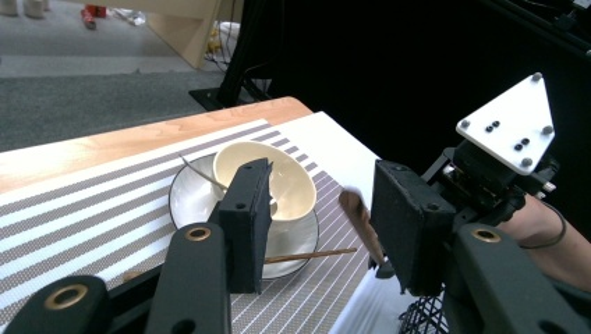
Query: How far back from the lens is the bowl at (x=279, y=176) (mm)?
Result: 387 mm or so.
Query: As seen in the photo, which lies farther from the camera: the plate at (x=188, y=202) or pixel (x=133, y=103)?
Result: Pixel (x=133, y=103) is further.
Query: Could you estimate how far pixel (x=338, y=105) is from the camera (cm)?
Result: Roughly 148.5 cm.
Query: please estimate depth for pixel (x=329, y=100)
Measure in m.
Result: 1.507 m.
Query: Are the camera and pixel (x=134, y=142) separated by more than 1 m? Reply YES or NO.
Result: NO
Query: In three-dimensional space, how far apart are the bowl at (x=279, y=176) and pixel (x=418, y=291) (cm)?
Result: Best guess: 31.3 cm.
